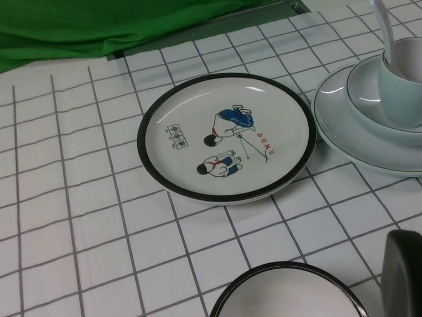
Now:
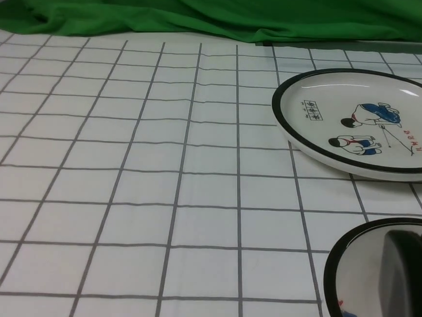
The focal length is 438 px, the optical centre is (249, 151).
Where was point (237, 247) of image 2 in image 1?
[142, 314]
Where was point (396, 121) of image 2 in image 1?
[250, 124]
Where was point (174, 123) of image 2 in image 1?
[53, 195]
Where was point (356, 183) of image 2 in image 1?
[227, 208]
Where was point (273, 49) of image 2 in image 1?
[126, 61]
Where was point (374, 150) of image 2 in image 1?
[236, 167]
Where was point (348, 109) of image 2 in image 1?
[209, 123]
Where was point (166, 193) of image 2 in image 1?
[67, 281]
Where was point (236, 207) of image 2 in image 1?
[132, 272]
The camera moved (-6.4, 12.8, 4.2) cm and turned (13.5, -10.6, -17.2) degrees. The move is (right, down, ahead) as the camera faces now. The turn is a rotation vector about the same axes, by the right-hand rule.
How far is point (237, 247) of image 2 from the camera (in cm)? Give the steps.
Match in image 1: (142, 314)
Lens distortion: small
With the camera's turn undone = (142, 314) rotated by (-13.5, 10.6, 17.2) degrees = (155, 402)
Parallax in y = 402 - 247 = 155 px
Pixels from centre = 402 - 151 = 251 px
Depth = (focal length * move down - pixels from centre * move ahead) / parallax = (438 * 12.8 - 251 * 4.2) / 155 = (5606.4 - 1054.2) / 155 = 4552.2 / 155 = 29.4 cm
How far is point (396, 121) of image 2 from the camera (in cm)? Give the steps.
Match in image 1: (250, 124)
Lens distortion: small
With the camera's turn undone = (250, 124) rotated by (-13.5, 10.6, 17.2) degrees = (324, 241)
Parallax in y = 241 - 121 = 120 px
Pixels from centre = 241 - 151 = 90 px
Depth = (focal length * move down - pixels from centre * move ahead) / parallax = (438 * 12.8 - 90 * 4.2) / 120 = (5606.4 - 378) / 120 = 5228.4 / 120 = 43.6 cm
